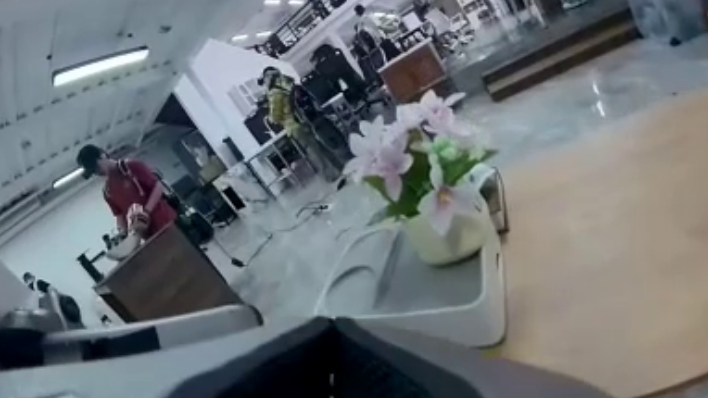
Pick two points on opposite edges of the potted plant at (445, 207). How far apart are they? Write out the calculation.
Physical size ≈ 18.4 cm
Edge pixels: (395, 121), (472, 254)
Apparent size = √((472 − 395)² + (254 − 121)²) = 154 px
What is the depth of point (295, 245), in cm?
222.2
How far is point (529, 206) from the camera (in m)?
0.442
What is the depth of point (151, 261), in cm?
122.2
